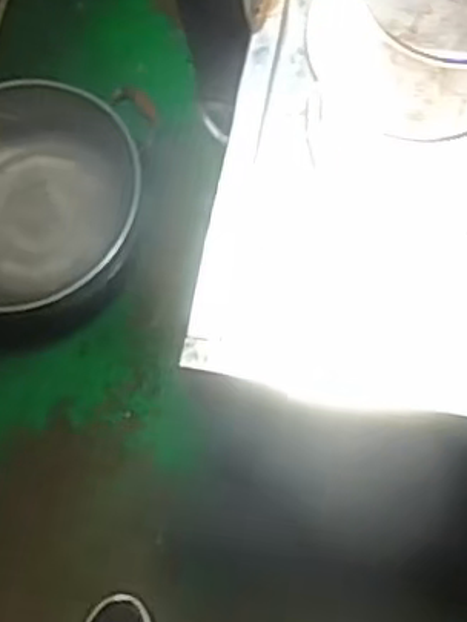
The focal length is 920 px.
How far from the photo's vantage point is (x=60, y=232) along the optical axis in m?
1.328

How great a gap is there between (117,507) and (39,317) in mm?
290

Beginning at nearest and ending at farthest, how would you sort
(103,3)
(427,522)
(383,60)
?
1. (383,60)
2. (427,522)
3. (103,3)

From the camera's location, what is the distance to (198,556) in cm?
133.2

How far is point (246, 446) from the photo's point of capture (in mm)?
1329

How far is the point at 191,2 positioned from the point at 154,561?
2.826 ft

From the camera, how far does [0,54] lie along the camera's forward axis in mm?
1543

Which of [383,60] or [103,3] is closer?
[383,60]

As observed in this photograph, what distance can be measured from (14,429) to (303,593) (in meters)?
0.469

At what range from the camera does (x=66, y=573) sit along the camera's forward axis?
129.5 centimetres

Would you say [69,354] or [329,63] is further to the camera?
[69,354]

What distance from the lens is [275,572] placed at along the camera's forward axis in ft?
4.447

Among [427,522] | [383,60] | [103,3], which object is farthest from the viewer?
[103,3]

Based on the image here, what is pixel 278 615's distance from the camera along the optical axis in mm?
1358

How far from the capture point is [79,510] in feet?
4.303

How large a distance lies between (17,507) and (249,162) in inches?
31.88

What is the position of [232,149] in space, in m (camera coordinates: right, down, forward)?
(-0.001, -0.120, 0.678)

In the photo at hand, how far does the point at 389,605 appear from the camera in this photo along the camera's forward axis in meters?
1.352

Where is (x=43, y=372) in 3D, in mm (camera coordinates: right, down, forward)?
(-272, 85, 1359)

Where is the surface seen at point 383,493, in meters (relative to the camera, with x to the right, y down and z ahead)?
(0.214, 0.257, 1.350)

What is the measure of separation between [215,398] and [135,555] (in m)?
0.231

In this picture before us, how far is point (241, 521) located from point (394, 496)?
21.8 centimetres

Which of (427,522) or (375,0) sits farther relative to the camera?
(427,522)
